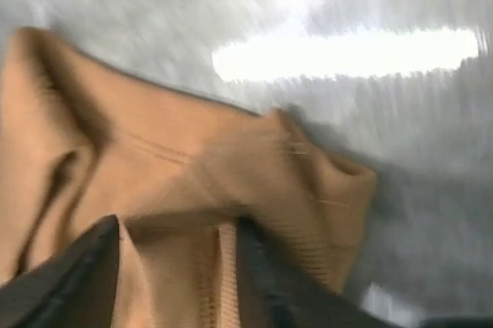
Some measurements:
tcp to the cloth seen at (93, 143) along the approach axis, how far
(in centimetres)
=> 4.3 centimetres
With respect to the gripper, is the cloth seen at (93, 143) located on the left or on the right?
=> left
